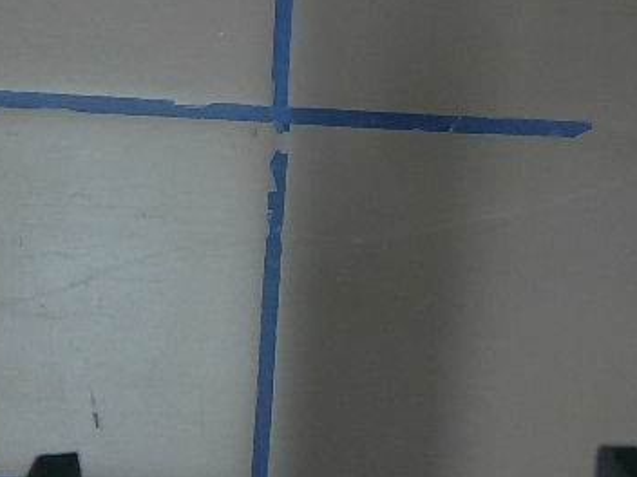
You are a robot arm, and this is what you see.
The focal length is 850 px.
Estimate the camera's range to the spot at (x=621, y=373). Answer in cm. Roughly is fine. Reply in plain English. Along the camera's viewing axis, the spot at (x=621, y=373) is 55 centimeters out.
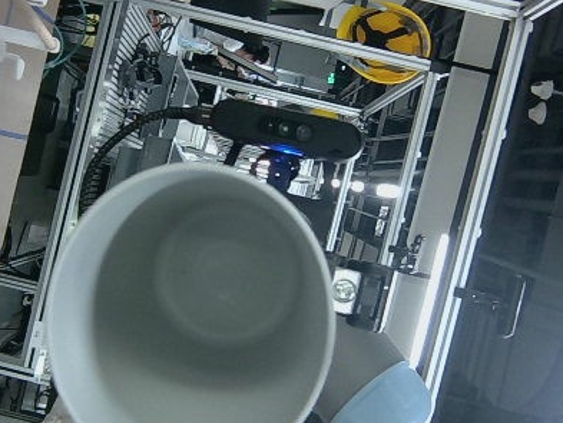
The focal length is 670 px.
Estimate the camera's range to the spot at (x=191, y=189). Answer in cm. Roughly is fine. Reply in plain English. Along the camera's viewing axis, the spot at (x=191, y=189) is 20 centimeters out.
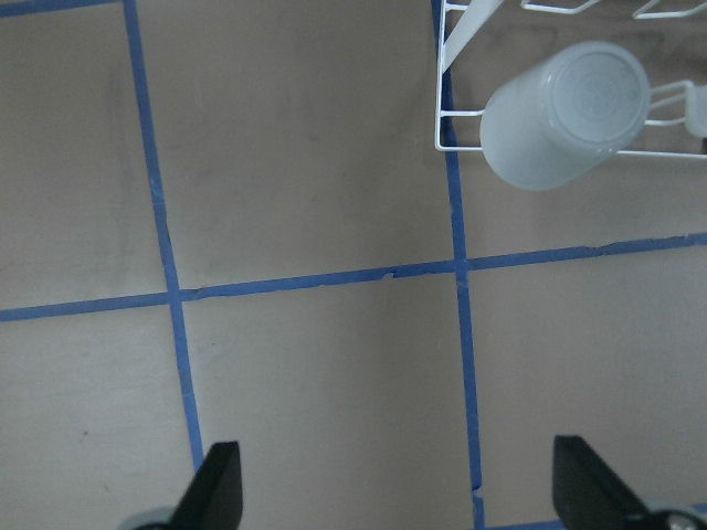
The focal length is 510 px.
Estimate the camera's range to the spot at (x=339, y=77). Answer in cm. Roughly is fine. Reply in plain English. Along the camera's viewing axis, the spot at (x=339, y=77) is 40 centimeters out.
